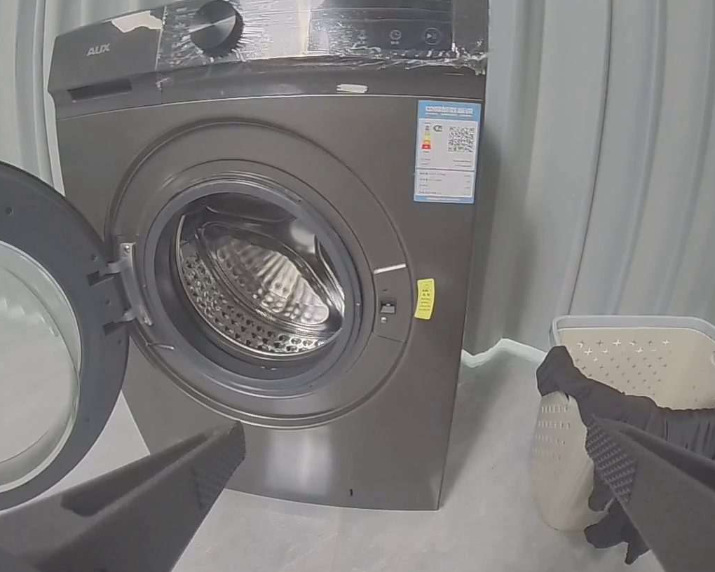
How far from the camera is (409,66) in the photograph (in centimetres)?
32.8

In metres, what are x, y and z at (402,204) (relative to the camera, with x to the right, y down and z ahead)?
(0.049, -0.090, 0.396)

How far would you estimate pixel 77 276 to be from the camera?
0.43 m

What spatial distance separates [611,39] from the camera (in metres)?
0.70

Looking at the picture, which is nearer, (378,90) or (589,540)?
(378,90)

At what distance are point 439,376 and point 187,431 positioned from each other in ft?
1.54

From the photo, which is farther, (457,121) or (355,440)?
(355,440)

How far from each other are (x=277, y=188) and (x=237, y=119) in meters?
0.09

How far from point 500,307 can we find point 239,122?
2.920ft

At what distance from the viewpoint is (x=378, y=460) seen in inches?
22.90

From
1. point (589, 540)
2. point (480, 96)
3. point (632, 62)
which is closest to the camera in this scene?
point (480, 96)

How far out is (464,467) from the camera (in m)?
0.74

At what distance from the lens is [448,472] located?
2.411 ft

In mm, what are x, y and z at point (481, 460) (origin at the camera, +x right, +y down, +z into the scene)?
(267, 397, 755)

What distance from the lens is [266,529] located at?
0.63 metres

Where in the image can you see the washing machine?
(294, 267)

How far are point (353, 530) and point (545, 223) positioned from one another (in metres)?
0.89

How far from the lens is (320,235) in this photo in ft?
1.41
